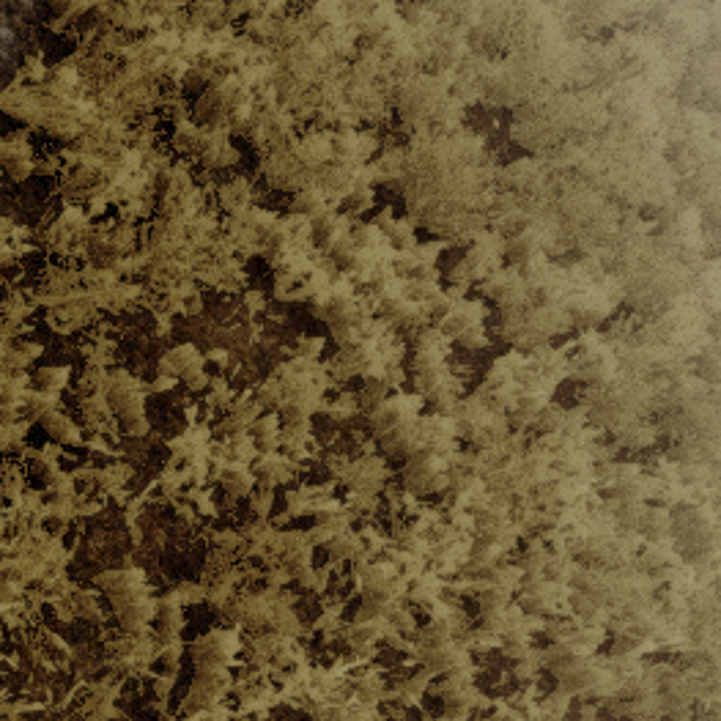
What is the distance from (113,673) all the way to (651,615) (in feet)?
10.8

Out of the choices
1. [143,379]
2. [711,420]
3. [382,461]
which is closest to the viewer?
[143,379]

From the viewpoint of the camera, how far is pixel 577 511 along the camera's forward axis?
5.33 meters

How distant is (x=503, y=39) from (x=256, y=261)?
3.05 m

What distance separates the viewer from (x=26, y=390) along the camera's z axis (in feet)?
12.6

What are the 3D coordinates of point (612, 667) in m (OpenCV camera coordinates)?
(1.53, 1.83, 5.47)

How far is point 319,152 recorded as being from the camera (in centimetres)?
491

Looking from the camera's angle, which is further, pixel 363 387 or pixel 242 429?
pixel 363 387

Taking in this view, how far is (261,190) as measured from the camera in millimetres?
5279

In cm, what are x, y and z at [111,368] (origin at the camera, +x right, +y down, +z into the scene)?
(-123, 2, 436)

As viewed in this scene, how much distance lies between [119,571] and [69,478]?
1.49 feet

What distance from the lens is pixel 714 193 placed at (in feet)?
24.9

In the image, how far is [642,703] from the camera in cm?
535

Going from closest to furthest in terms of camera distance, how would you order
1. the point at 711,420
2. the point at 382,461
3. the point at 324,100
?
the point at 382,461 → the point at 324,100 → the point at 711,420

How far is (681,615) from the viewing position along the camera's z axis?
5827 millimetres

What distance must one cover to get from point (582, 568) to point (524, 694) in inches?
35.1

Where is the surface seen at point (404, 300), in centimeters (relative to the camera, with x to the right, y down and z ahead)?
(27, -38, 527)

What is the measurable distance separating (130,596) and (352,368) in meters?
1.81

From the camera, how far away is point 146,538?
166 inches

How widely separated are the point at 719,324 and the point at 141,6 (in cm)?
555

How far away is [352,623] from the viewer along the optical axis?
473 centimetres

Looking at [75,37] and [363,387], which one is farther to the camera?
[363,387]

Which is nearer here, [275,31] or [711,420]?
[275,31]
